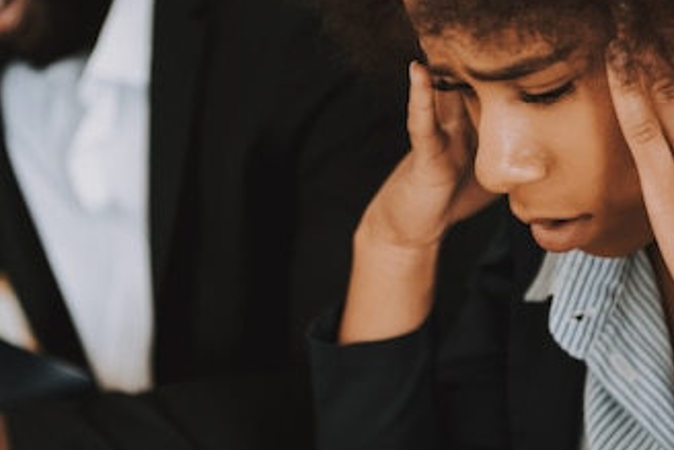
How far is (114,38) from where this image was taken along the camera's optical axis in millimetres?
1503

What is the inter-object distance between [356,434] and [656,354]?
229 mm

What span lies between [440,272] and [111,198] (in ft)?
1.33

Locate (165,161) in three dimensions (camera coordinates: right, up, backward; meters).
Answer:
(-0.17, 0.06, -1.44)

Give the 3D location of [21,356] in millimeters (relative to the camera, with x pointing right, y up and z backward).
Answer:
(-314, -131, -1453)

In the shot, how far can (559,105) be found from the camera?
847 millimetres

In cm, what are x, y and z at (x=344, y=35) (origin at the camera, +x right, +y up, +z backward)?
(1, 14, -107)

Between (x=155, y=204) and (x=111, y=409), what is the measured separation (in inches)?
12.2

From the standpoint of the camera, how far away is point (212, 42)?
1.46 meters

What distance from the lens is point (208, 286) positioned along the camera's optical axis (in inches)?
58.3

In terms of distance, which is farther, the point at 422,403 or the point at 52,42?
the point at 52,42

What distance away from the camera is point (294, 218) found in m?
1.47

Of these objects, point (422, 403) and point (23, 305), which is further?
point (23, 305)

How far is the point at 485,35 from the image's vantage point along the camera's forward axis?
81 centimetres

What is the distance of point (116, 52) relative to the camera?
4.94 feet

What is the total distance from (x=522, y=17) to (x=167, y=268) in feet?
2.46

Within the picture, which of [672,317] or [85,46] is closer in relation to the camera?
[672,317]

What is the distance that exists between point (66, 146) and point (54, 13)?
16 cm

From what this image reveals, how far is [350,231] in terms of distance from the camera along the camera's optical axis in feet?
4.43

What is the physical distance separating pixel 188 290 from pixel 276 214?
13 cm

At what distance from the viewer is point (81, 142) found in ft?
5.11
